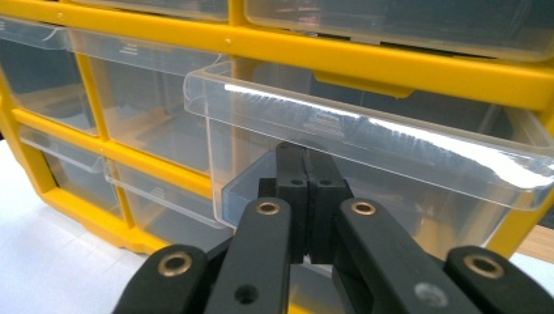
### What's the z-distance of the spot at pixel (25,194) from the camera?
13.2 in.

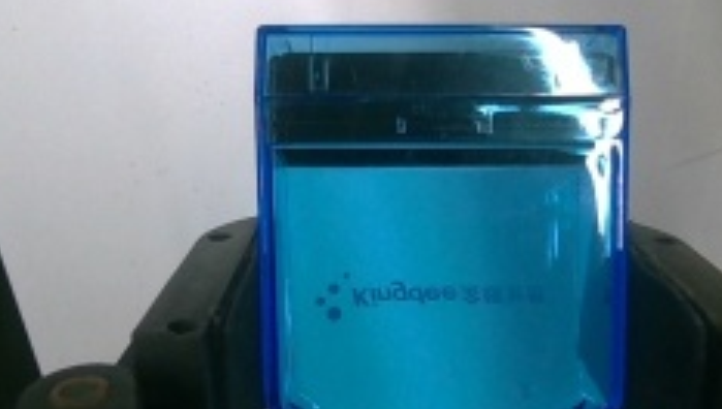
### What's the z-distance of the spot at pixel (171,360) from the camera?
2.8 in.

